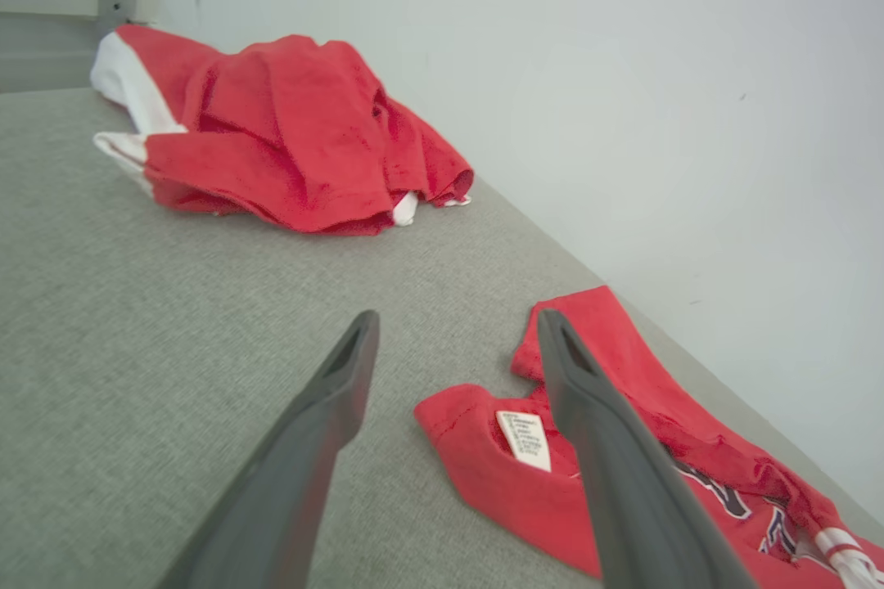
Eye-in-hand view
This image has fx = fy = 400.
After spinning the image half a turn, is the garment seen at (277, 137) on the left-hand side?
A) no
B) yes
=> A)
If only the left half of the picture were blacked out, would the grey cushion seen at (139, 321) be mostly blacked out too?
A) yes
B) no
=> A)
